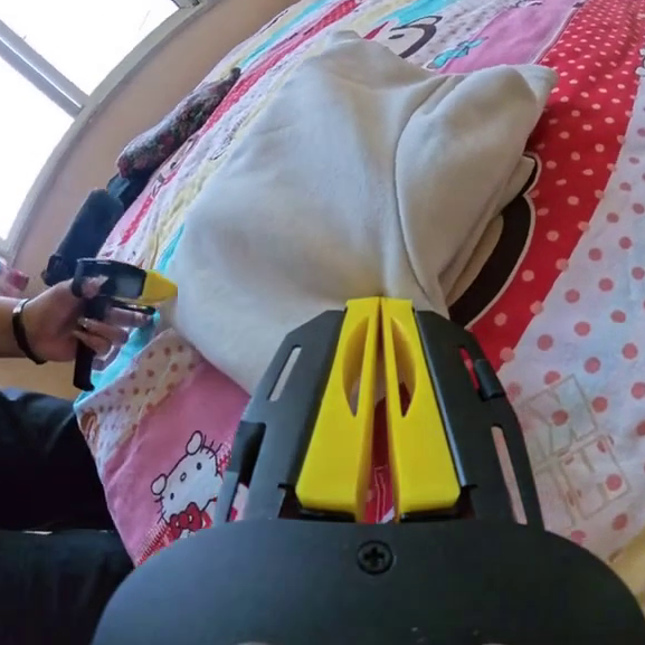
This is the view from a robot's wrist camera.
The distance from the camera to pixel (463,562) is 0.041 m.
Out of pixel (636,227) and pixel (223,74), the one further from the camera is pixel (223,74).
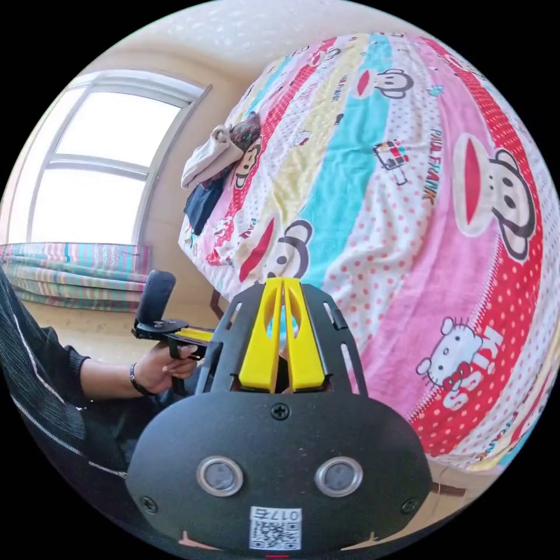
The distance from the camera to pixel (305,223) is 0.243 m.
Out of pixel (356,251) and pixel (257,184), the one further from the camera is pixel (257,184).
